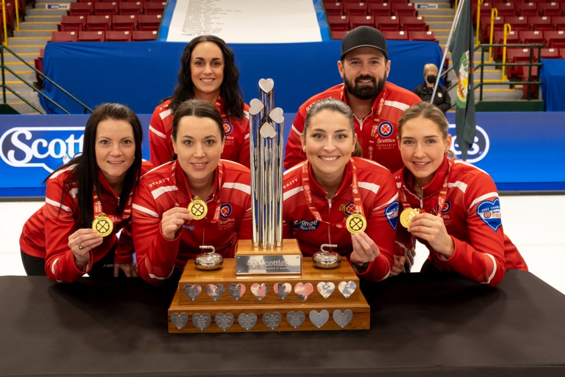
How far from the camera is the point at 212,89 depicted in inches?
129

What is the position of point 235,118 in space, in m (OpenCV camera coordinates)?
(-0.28, -0.41, 3.33)

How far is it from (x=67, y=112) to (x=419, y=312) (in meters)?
7.74

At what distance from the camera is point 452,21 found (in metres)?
14.5

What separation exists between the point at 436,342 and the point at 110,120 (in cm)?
160

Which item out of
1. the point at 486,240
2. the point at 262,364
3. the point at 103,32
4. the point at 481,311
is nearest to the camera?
the point at 262,364

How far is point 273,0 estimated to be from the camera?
40.6 feet

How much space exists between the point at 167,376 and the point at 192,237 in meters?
1.05

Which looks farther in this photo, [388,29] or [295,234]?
[388,29]

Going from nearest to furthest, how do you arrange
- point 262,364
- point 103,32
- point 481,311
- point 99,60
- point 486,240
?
point 262,364
point 481,311
point 486,240
point 99,60
point 103,32

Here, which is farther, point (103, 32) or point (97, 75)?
point (103, 32)

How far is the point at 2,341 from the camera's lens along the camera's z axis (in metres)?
1.62

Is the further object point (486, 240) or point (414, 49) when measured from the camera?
point (414, 49)

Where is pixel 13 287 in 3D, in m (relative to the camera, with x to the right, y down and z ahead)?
(-0.98, 0.36, 2.04)

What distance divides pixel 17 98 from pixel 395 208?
10959 millimetres

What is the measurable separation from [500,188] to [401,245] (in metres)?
5.06

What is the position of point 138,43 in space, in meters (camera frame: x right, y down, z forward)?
(-2.57, -2.59, 10.02)

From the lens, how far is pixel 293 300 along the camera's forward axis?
1.75 metres

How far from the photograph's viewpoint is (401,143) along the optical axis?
2486mm

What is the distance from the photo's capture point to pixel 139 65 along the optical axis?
10.1 meters

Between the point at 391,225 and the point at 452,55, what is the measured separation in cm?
363

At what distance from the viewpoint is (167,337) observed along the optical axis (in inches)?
65.2

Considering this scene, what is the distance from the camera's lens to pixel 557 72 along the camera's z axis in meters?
9.55
